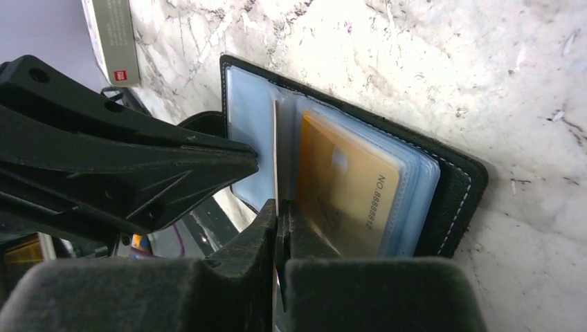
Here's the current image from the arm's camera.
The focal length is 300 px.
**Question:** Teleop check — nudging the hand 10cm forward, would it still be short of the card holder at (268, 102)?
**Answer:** no

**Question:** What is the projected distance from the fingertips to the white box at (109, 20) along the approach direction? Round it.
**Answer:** Something like 23cm.

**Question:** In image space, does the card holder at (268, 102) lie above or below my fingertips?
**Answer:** The card holder at (268, 102) appears above the fingertips in the photo.

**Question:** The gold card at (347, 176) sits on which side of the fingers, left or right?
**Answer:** Confirmed: right.

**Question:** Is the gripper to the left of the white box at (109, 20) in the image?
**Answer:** no

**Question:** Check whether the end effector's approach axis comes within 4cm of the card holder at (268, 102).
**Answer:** yes

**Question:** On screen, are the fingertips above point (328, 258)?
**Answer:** Yes.

